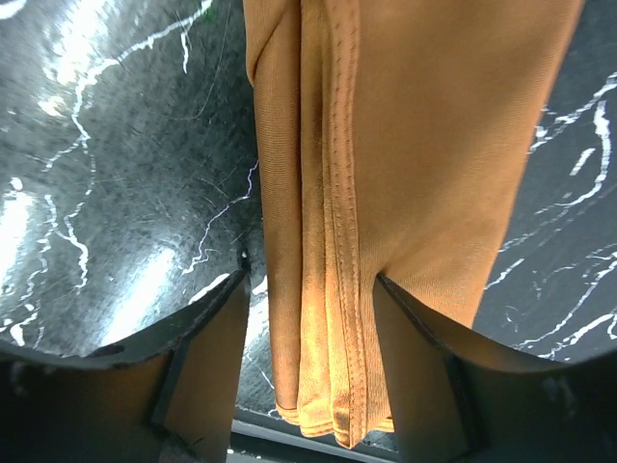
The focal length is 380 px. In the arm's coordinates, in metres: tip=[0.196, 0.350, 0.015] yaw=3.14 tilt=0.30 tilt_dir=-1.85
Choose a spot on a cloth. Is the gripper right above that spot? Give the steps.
Cloth: at (399, 106)
Going straight down, the gripper lands at: (307, 284)
Gap right in the image ~ 0.029 m
Gap up in the image ~ 0.068 m
Image right, in the arm's axes = (cos(yaw), sin(yaw)) = (cos(3.14), sin(3.14)) = (-1.000, 0.002)
Image up, in the arm's axes = (-sin(yaw), cos(yaw)) = (-0.002, -1.000)
Move = gap right * image right + gap up * image up = 0.029 * (-1.000, 0.002) + 0.068 * (-0.002, -1.000) = (-0.029, -0.068) m
Target = tip + move = (0.196, 0.350) + (-0.029, -0.068) = (0.167, 0.282) m
Length of the move = sqrt((-0.029)**2 + (-0.068)**2) = 0.074 m
Lined up (within 0.02 m)? 0.074 >= 0.02, so no
